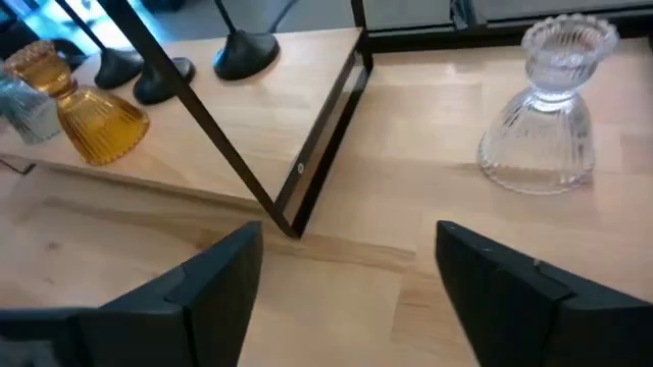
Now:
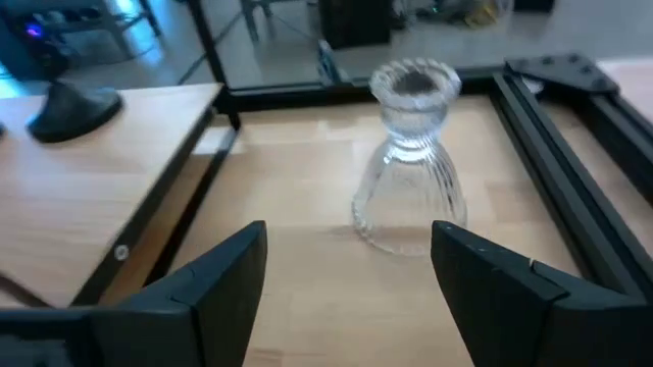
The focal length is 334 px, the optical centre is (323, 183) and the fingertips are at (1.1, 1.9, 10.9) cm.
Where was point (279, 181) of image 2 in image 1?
[410, 121]
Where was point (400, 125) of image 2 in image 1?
[544, 80]
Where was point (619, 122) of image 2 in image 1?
out of view
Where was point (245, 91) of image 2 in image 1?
[378, 32]
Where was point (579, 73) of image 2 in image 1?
out of view
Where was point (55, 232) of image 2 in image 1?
[253, 151]
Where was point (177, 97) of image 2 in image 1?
[323, 41]
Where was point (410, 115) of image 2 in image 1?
[557, 72]
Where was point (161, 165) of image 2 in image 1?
[320, 104]
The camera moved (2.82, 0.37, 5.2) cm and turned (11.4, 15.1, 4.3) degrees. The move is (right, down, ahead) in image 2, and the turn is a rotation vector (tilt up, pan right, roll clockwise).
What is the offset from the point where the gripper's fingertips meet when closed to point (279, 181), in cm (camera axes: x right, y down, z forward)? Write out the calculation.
In image 1: (410, 121)
Lens distortion: small
Without the rotation = (410, 121) rotated by (-11.4, -15.1, -4.3) degrees = (317, 187)
Disparity in x = 317 - 279 = 38 px
Pixels from centre = 317 - 323 = -6 px
Depth = (focal length * move right - pixels from centre * move ahead) / disparity = (334 * 2.82 - (-6) * 5.2) / 38 = (941.88 - (-31.2)) / 38 = 973.08 / 38 = 25.6 cm
Right of the camera = (x - centre x) * depth / focal length = (279 - 323) * 25.6 / 334 = -3.4 cm
Down from the camera = (y - centre y) * depth / focal length = (181 - 183) * 25.6 / 334 = -0.2 cm
From the fingertips = (right, down, depth) - fingertips = (-3.4, -0.2, 25.6) - (1.1, 1.9, 10.9) = (-4.5, -2.1, 14.7) cm
Would the fingertips close on that exact spot? no
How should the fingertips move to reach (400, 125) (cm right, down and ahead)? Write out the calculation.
In image 1: (544, 80)
Lens distortion: small, but the parallax is too slight for a reliable depth
Depth by eye ~ 15.4 cm
Right of the camera = (x - centre x) * depth / focal length = (400 - 323) * 15.4 / 334 = 3.6 cm
Down from the camera = (y - centre y) * depth / focal length = (125 - 183) * 15.4 / 334 = -2.7 cm
From the fingertips = (right, down, depth) - fingertips = (3.6, -2.7, 15.4) - (1.1, 1.9, 10.9) = (2.5, -4.6, 4.5) cm
Would the fingertips close on that exact spot? no
